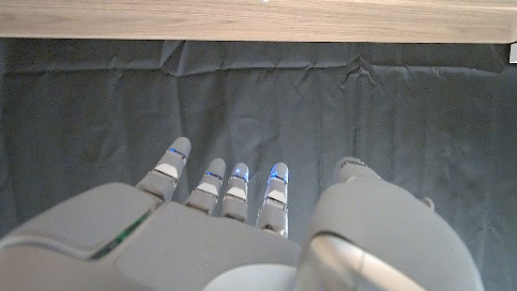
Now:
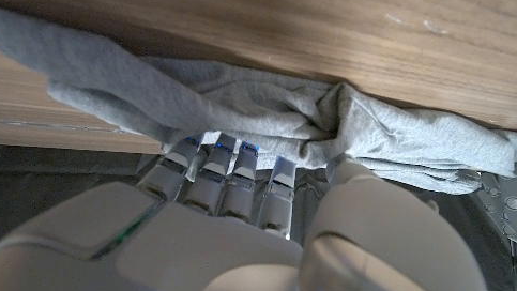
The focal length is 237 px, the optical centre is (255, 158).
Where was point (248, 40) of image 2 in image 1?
out of view
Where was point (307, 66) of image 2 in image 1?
out of view
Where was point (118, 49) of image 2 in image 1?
out of view
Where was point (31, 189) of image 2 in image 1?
[53, 91]
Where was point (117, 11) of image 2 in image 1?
out of view
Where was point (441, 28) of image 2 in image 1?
out of view
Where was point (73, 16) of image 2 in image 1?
out of view
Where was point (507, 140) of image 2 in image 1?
out of view
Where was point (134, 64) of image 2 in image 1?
out of view
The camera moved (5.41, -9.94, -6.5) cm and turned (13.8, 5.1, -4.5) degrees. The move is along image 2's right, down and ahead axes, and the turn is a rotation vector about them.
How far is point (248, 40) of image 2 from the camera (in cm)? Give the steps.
Same point in image 1: out of view, so can't triangulate
Estimated depth ≈ 9.8 cm
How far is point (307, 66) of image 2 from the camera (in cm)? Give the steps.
Same point in image 1: out of view, so can't triangulate
Estimated depth ≈ 11.8 cm
